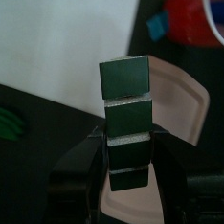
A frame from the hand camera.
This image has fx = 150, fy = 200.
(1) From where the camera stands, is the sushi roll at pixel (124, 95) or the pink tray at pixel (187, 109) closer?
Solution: The closer one is the sushi roll.
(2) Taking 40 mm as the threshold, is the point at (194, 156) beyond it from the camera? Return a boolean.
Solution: True
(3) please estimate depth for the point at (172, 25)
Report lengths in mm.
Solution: The point at (172, 25) sits about 225 mm away.
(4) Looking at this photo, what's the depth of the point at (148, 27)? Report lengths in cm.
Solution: Depth: 24.4 cm.
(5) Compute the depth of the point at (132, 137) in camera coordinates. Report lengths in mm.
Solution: I'd estimate 119 mm.
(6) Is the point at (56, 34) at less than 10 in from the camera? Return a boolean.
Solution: True
